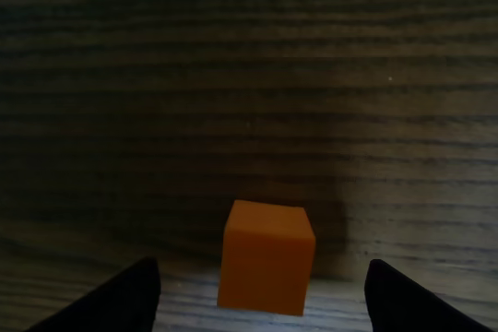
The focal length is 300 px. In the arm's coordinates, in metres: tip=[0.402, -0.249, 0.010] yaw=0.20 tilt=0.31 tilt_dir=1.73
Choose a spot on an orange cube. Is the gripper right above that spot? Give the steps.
Orange cube: pixel (266, 258)
Going straight down, the gripper lands at: (260, 276)
Offset right in the picture ≈ 0.001 m
Offset up in the picture ≈ 0.010 m
Picture right, in the arm's axes = (cos(yaw), sin(yaw)) = (cos(0.20), sin(0.20)) = (0.980, 0.199)
Picture up, in the arm's axes = (-sin(yaw), cos(yaw)) = (-0.199, 0.980)
Move = offset right * picture right + offset up * picture up = 0.001 * (0.980, 0.199) + 0.010 * (-0.199, 0.980) = (-0.001, 0.010) m
Target = tip + move = (0.402, -0.249) + (-0.001, 0.010) = (0.401, -0.239) m
Distance to move = sqrt((-0.001)^2 + 0.010^2) = 0.010 m
Lined up (within 0.02 m)? 0.010 < 0.02, so yes
